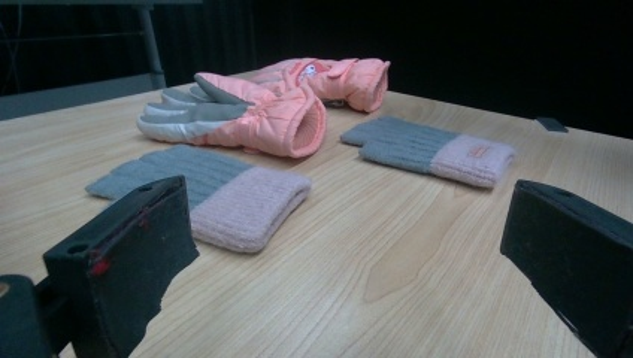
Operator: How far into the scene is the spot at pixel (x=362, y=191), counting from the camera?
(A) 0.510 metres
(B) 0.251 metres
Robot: (B) 0.251 metres
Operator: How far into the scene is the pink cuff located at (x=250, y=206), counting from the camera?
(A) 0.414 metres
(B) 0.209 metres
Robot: (B) 0.209 metres
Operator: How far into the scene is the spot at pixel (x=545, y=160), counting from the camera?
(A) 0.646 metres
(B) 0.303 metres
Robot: (B) 0.303 metres
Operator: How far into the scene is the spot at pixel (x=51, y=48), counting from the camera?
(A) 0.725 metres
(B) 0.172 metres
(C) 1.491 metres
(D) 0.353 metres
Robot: (C) 1.491 metres
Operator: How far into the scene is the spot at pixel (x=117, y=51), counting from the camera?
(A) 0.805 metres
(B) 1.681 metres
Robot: (B) 1.681 metres
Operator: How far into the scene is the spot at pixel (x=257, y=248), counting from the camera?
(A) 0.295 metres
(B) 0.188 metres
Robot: (B) 0.188 metres
